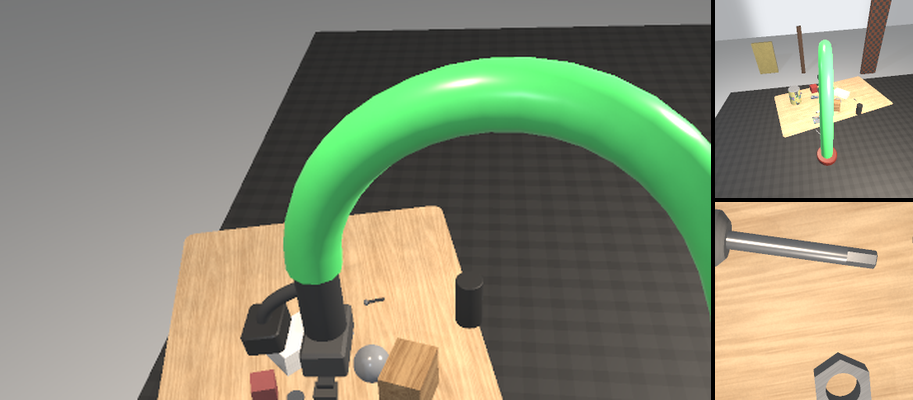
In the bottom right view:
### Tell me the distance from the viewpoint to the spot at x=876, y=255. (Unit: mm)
133 mm

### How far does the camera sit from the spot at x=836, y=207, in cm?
14.3 cm

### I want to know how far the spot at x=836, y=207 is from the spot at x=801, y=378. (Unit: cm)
6.4 cm

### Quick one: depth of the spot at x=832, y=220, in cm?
14.4 cm

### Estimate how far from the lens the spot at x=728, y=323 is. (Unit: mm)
147 mm

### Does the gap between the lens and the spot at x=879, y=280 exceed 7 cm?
Yes

